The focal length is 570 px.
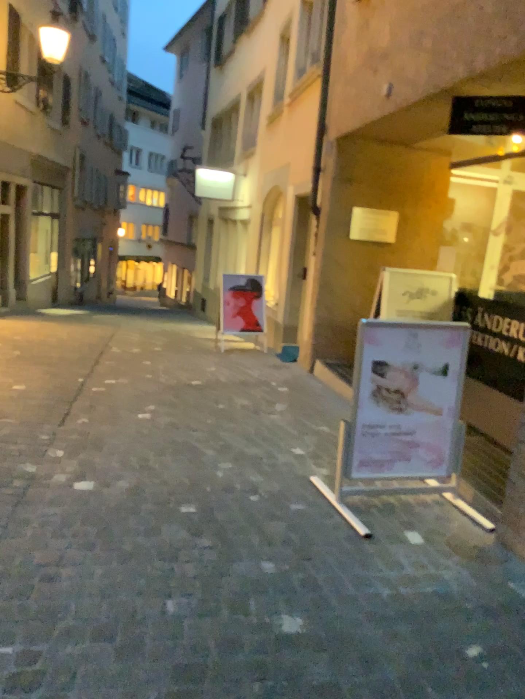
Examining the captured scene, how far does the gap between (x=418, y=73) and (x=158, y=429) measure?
123 inches

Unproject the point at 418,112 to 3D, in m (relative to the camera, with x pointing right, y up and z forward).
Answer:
(1.18, 1.74, 4.32)

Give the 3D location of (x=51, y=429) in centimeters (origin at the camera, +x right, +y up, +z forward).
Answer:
(-144, -60, 393)

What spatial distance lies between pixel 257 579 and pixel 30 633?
2.83ft

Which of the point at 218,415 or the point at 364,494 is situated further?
the point at 218,415

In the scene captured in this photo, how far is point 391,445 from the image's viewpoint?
3137 millimetres

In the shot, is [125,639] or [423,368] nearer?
[125,639]

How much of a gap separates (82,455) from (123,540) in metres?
1.08

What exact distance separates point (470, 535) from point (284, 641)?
1.29 metres

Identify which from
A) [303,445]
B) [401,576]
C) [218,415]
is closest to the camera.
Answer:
[401,576]

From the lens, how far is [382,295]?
4891 mm

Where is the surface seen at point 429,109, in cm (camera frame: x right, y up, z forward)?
(123, 171, 421)

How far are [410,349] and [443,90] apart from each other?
6.17 feet

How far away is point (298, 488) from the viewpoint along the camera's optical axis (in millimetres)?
3248

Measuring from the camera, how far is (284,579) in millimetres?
2340

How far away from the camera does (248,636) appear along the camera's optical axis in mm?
1978

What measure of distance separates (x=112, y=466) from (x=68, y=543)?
2.90ft

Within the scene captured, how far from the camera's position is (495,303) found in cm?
447

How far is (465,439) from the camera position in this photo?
4.17 metres

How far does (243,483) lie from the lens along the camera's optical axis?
3.26 metres

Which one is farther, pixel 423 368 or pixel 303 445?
pixel 303 445

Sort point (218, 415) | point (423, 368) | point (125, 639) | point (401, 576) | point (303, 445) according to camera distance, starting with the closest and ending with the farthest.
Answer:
point (125, 639) → point (401, 576) → point (423, 368) → point (303, 445) → point (218, 415)

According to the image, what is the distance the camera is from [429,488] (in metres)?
3.30
